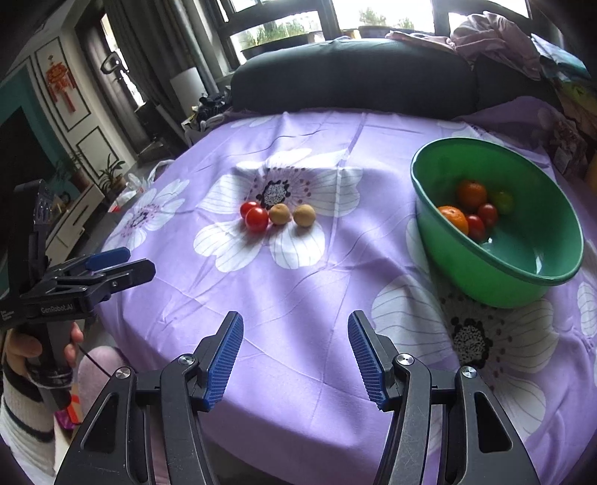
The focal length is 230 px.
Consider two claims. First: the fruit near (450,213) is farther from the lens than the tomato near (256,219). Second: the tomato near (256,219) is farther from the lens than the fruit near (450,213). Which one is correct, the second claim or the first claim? The second claim.
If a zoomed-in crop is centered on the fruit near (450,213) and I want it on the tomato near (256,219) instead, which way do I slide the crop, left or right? Left.
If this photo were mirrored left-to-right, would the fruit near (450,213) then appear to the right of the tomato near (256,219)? No.
